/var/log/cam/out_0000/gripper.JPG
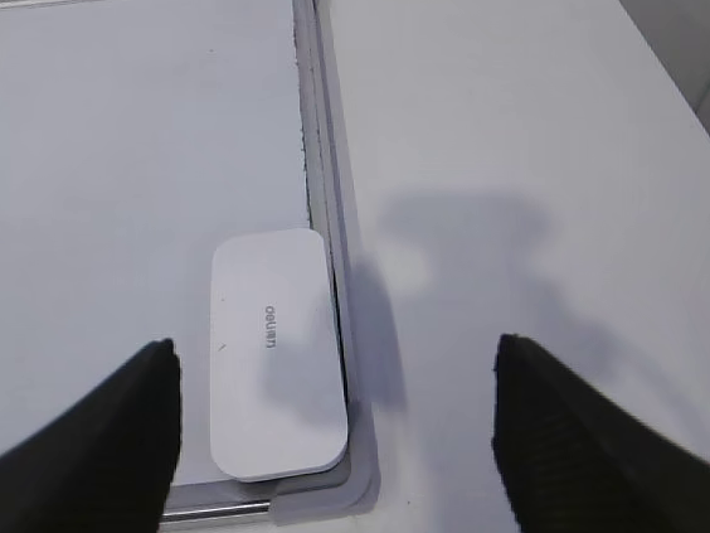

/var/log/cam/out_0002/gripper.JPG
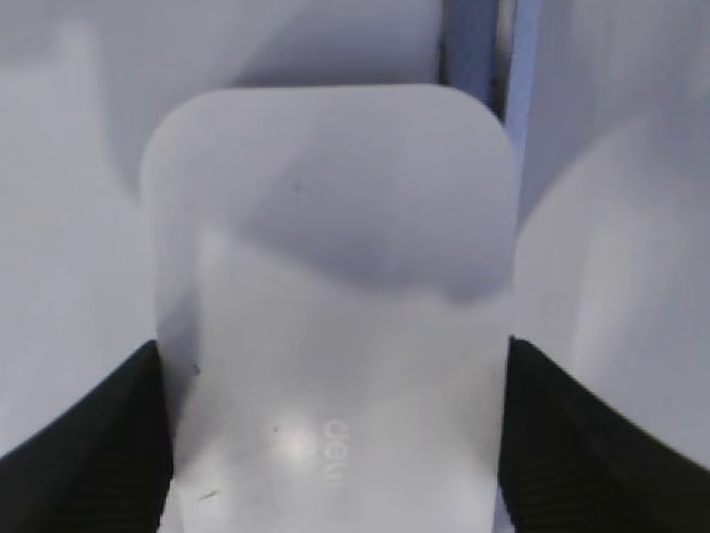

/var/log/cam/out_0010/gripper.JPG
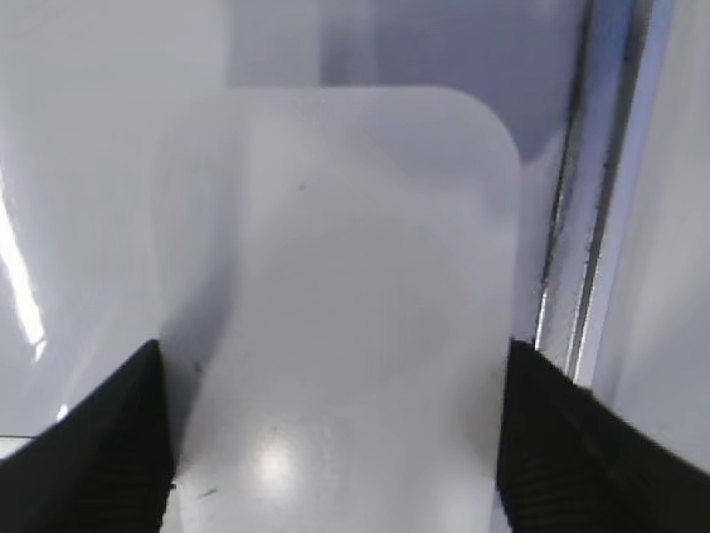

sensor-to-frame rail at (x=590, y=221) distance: 16.7 centimeters
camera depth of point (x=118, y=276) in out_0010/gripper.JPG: 18.3 centimeters
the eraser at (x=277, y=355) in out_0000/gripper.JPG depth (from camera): 29.3 centimeters
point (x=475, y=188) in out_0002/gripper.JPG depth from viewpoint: 10.1 centimeters
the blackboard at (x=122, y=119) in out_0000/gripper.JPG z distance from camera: 43.8 centimeters
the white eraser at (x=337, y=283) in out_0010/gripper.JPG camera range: 10.2 centimeters
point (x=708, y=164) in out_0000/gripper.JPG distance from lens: 40.0 centimeters
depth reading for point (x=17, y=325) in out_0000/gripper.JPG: 34.4 centimeters
